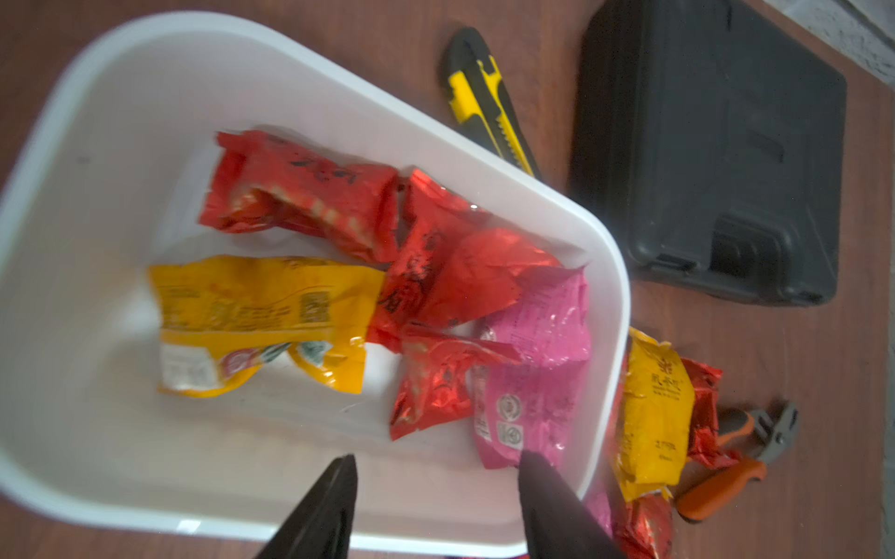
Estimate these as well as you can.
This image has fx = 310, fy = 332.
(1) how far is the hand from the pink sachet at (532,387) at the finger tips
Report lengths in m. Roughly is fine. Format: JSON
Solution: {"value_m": 0.09}
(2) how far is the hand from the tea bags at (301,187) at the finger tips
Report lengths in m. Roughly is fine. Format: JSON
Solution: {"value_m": 0.11}
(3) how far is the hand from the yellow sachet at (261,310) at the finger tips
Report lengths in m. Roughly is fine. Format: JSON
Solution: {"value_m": 0.09}
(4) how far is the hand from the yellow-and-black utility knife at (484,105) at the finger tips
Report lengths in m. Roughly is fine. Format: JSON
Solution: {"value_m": 0.19}
